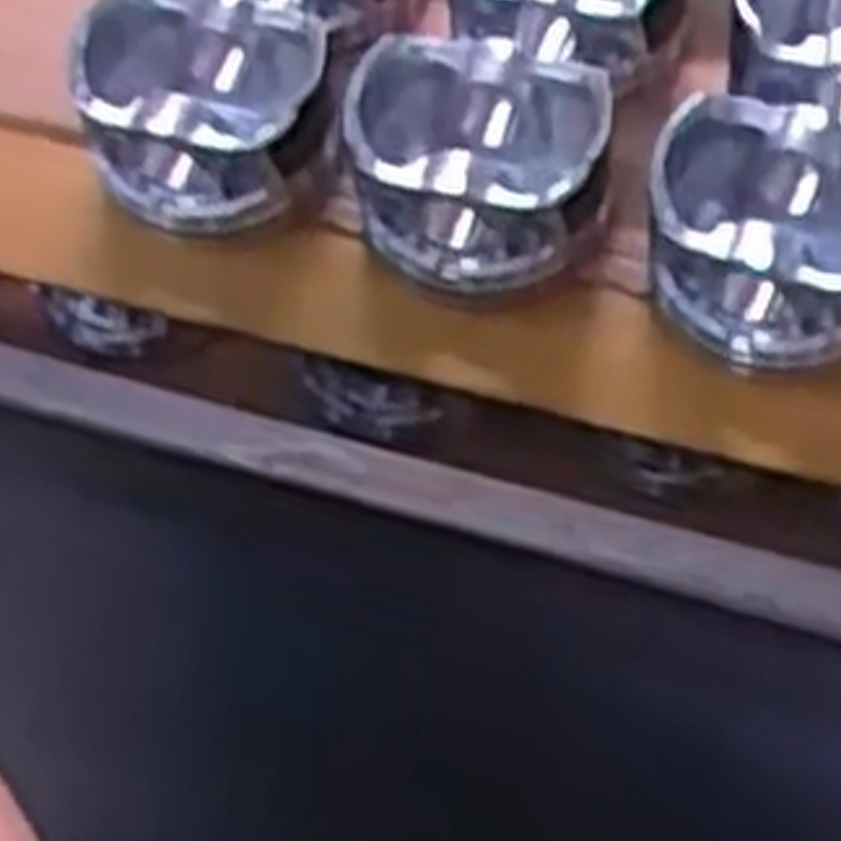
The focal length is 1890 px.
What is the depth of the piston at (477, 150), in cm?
60.0
